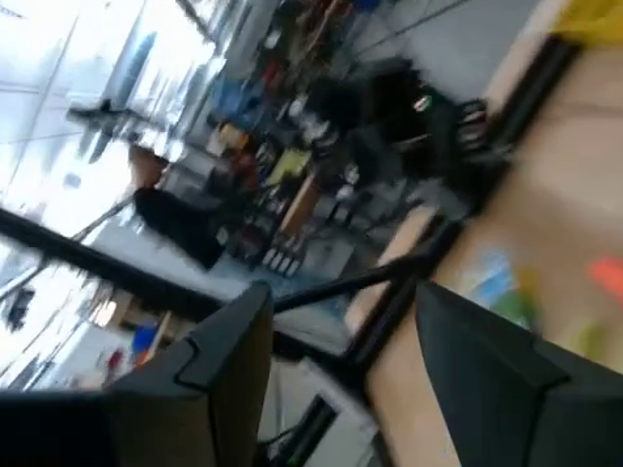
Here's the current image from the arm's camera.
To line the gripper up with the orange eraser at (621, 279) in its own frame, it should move 25.0 centimeters to the right and 10.8 centimeters down.
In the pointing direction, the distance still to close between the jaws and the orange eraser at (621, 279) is 22.0 centimeters.
